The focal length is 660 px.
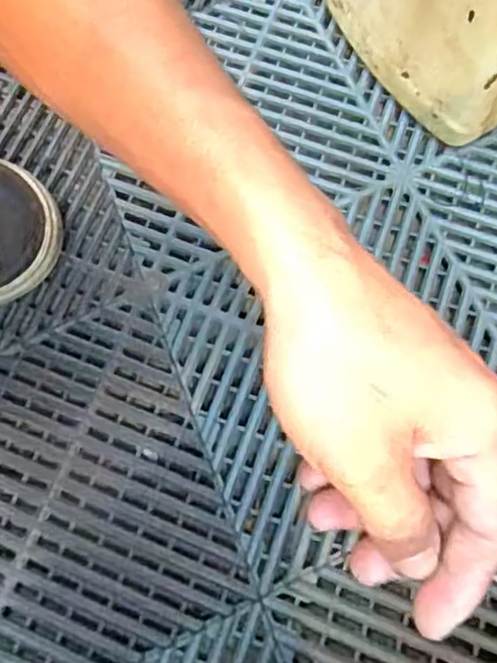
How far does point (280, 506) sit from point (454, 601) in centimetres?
19.5

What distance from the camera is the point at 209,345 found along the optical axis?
456 mm

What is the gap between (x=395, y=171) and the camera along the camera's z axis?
46.7 cm

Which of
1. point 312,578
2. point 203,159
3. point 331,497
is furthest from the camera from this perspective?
point 312,578

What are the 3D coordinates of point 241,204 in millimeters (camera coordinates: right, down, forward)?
(-3, -45, 229)

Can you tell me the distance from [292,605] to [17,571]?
164 mm

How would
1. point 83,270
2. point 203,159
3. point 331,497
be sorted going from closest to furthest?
point 203,159 → point 331,497 → point 83,270

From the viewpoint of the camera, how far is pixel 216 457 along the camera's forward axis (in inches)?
17.53

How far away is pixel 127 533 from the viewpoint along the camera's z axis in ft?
1.451

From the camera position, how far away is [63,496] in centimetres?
44.9

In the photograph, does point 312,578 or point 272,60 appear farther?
point 272,60

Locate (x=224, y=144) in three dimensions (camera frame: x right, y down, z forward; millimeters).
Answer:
(-9, -67, 229)

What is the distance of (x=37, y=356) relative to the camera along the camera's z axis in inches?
18.39

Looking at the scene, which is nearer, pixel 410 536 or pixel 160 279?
pixel 410 536

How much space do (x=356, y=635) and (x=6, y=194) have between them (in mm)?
348

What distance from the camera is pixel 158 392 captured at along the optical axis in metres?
0.455

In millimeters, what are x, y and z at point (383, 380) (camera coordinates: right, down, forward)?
(43, 14, 216)

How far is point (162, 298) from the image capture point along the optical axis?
0.464 meters

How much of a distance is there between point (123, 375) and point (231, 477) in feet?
0.315

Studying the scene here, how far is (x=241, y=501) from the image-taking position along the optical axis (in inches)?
17.26

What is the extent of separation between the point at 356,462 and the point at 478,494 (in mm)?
47

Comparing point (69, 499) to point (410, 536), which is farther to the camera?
point (69, 499)

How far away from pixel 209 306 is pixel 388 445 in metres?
0.258
